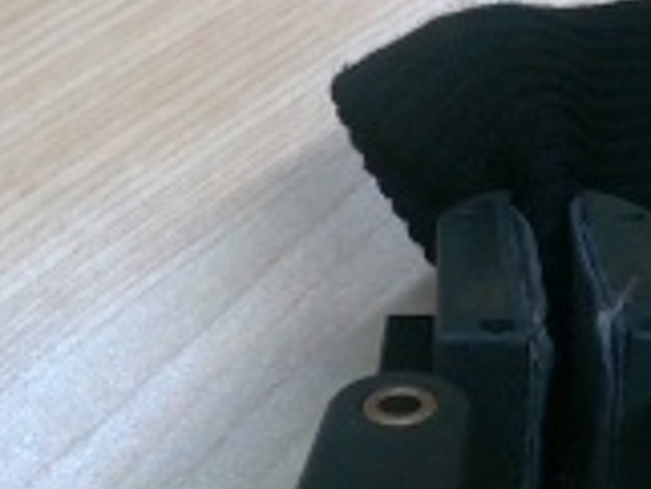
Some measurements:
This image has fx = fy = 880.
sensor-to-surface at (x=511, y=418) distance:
8 centimetres
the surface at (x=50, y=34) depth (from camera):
17 centimetres
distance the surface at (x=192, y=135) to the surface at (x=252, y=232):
2 centimetres
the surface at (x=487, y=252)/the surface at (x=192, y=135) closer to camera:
the surface at (x=487, y=252)
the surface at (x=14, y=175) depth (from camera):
15 centimetres
